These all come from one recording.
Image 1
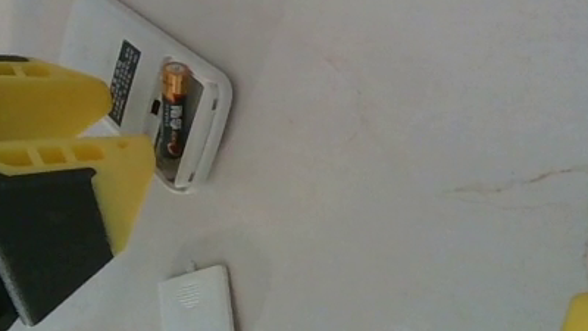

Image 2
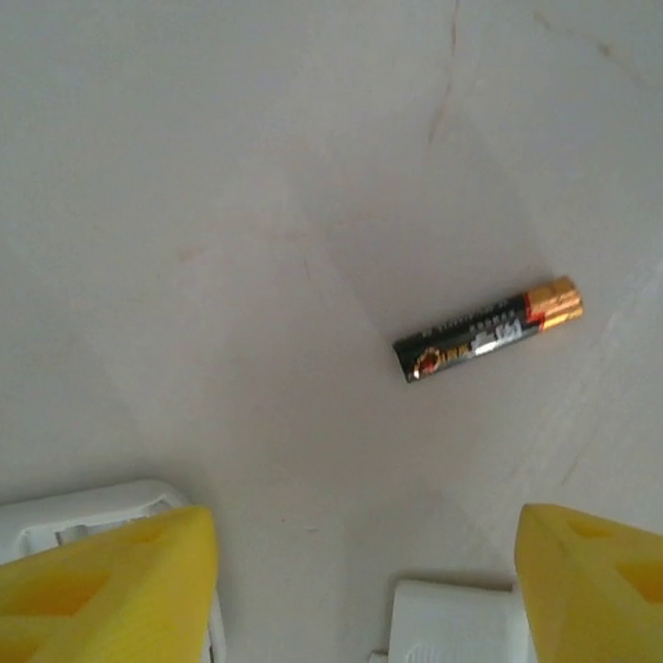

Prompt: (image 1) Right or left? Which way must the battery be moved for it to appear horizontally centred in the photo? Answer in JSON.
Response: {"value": "right"}

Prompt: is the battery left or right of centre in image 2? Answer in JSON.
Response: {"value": "right"}

